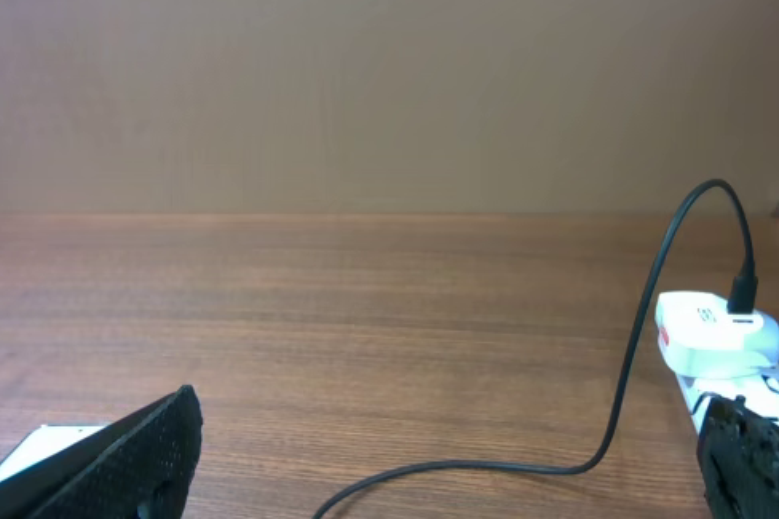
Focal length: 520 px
Along the hand's own axes, what displacement gets it to the phone at pixel [50, 438]?
A: right 10.4 in, up 7.6 in and forward 7.0 in
B: left 10.4 in, down 7.6 in and forward 7.0 in
C: right 10.4 in, down 7.6 in and forward 7.0 in
D: left 10.4 in, up 7.6 in and forward 7.0 in
B
